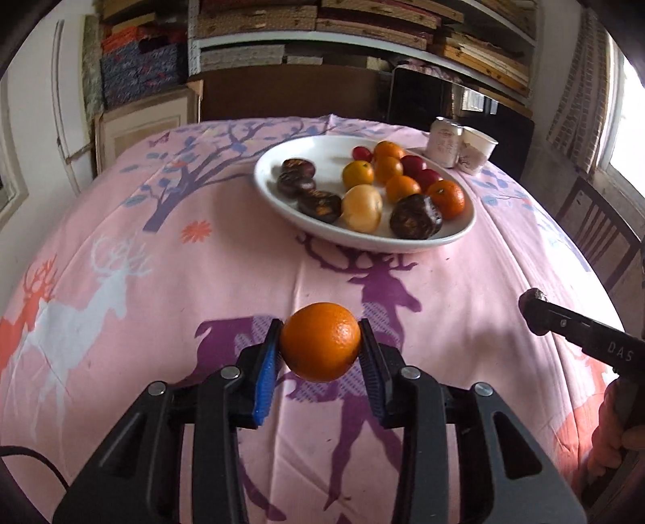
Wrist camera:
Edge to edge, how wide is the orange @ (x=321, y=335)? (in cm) 3.5cm
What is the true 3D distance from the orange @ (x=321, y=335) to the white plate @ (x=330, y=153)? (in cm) I get 30.6cm.
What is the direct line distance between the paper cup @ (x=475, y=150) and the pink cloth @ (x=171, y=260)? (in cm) 49.2cm or so.
